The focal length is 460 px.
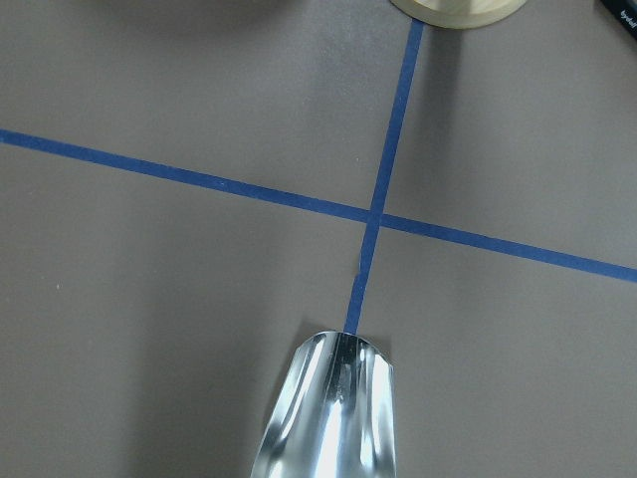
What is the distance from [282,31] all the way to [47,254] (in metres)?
0.24

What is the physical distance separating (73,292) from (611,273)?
1.331ft

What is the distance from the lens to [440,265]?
348 millimetres

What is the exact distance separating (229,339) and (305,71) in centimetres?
21.0

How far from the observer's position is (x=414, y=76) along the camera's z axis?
13.95 inches

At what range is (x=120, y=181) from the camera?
1.131ft

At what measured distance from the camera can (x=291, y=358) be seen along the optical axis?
0.34 m

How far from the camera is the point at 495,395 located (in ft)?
1.13

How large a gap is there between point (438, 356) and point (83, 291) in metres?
0.27

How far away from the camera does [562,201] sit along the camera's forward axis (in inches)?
13.87

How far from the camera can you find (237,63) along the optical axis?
0.35 metres

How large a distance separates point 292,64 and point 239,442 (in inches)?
11.27

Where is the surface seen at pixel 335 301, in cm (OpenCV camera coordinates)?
(1.2, 4.8, 34.5)

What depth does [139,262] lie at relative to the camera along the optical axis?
34.2cm

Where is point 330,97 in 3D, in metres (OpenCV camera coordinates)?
(0.009, -0.107, 0.352)

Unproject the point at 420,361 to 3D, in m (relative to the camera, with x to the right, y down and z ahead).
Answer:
(0.075, 0.093, 0.345)

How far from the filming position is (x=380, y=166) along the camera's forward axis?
35.0 centimetres

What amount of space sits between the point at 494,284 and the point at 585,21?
0.22 meters
